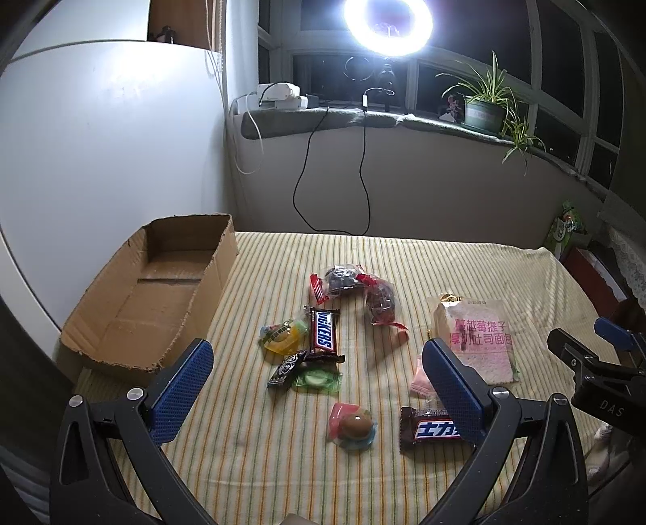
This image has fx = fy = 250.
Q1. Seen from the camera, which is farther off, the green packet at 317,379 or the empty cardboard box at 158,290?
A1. empty cardboard box

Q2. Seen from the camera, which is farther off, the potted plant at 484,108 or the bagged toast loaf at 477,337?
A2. potted plant

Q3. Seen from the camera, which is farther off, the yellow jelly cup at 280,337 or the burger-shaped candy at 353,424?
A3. yellow jelly cup

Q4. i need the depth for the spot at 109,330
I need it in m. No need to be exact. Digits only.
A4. 0.23

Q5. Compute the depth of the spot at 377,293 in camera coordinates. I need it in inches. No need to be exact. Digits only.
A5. 10

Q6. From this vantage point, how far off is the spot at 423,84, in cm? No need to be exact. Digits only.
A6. 97

